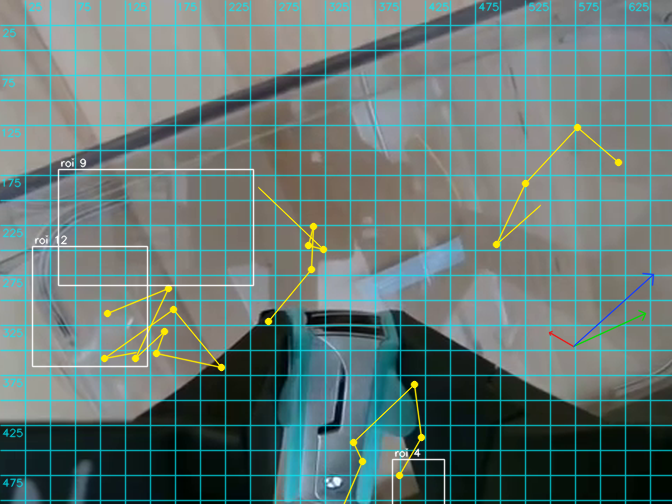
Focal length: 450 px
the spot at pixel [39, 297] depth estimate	144mm
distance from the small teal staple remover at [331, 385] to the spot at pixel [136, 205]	91mm
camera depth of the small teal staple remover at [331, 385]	92mm
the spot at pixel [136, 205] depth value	142mm
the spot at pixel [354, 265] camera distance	161mm
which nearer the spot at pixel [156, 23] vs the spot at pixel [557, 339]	the spot at pixel [156, 23]
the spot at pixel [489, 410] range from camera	64mm
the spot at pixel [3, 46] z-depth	124mm
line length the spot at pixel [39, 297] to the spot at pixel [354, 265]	108mm
